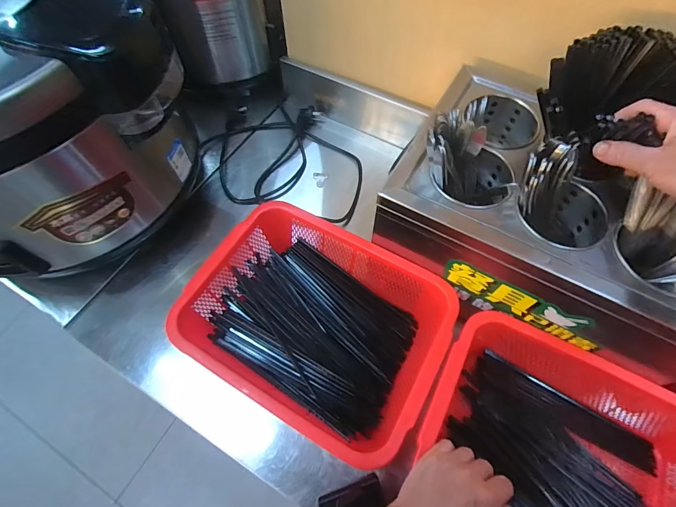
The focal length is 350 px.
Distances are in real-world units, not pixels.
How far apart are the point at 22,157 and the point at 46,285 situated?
0.908 ft

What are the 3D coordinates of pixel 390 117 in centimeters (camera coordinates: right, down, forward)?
(11.2, -29.0, 75.1)

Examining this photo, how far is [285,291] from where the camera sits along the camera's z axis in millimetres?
546

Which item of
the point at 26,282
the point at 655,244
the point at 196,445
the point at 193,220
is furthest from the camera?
the point at 196,445

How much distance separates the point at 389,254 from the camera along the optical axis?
0.522 metres

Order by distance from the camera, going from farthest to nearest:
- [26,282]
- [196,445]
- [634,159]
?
[196,445], [26,282], [634,159]

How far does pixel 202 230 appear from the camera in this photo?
715mm

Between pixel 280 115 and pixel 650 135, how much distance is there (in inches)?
25.87

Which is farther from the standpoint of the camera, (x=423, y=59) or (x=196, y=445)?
(x=196, y=445)

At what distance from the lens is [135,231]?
67.6 centimetres

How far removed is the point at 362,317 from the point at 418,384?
0.145 m

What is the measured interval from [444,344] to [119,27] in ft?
2.019

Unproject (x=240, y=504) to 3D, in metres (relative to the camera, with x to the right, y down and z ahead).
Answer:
(-0.333, 0.859, 1.206)

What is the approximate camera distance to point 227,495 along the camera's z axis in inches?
47.08

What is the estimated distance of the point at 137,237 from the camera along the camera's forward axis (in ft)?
2.161

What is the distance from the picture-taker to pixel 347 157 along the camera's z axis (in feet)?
2.422

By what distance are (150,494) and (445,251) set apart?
4.570 feet

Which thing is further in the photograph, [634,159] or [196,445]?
[196,445]

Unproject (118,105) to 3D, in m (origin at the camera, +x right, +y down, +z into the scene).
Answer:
(-0.272, -0.183, 0.437)

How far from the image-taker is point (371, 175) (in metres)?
0.725

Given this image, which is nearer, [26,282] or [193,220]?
[26,282]

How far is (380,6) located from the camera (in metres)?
0.576

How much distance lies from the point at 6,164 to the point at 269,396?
1.282 ft
